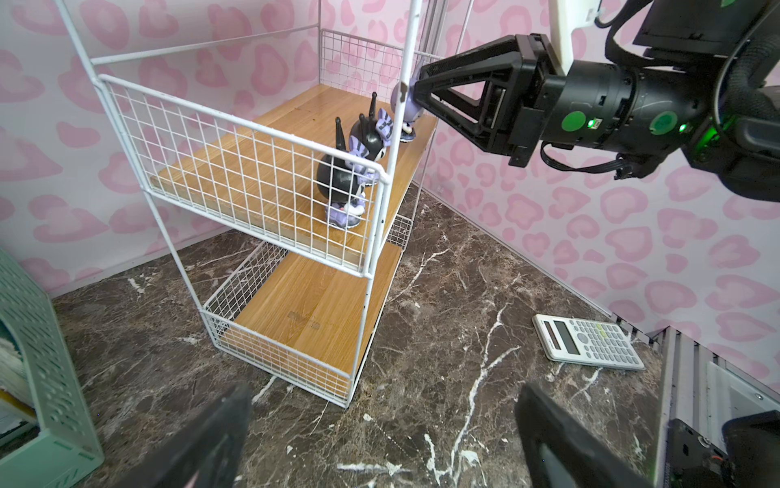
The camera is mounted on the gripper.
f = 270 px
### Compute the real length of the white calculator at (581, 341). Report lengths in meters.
0.17m.

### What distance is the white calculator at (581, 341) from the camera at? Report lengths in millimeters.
473mm.

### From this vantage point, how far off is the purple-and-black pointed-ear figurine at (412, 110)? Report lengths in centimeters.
25cm.

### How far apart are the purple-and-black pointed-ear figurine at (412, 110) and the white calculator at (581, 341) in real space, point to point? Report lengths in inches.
19in.

